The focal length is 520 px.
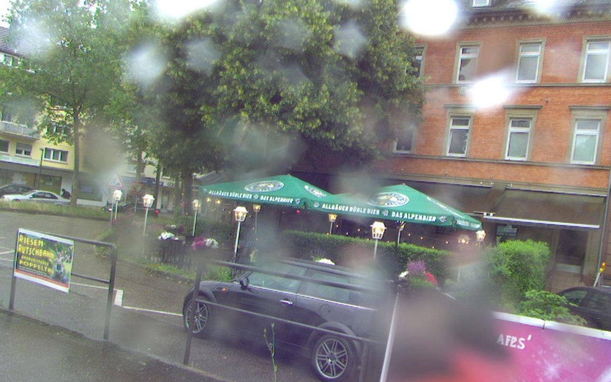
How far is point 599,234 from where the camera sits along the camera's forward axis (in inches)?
861

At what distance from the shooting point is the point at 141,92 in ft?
69.4

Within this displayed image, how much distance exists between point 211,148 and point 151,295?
10524 mm

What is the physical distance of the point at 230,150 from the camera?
19338 millimetres

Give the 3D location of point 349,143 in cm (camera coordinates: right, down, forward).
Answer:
(168, -172, 1993)

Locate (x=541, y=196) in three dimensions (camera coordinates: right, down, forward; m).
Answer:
(10.38, 0.26, 22.82)

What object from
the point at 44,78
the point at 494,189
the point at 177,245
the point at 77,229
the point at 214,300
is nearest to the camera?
the point at 214,300

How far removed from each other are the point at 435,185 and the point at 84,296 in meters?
18.8

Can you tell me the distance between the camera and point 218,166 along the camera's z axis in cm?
2627

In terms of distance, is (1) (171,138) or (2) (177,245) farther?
(1) (171,138)

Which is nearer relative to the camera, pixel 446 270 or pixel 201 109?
pixel 446 270

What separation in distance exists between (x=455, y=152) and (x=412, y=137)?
508cm

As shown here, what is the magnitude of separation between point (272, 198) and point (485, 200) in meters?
11.5

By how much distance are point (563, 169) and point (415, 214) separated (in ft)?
43.1

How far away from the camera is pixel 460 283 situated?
15.4m

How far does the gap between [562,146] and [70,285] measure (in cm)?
2216

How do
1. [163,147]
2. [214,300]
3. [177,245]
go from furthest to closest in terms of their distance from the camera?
[163,147], [177,245], [214,300]

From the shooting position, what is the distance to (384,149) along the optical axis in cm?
2742

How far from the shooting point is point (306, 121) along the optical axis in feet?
63.3

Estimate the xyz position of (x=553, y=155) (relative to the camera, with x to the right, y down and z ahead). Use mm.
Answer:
(11063, -1528, 23160)

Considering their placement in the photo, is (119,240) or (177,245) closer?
(177,245)

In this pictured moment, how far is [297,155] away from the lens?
24.7 m

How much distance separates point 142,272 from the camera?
16.1 meters
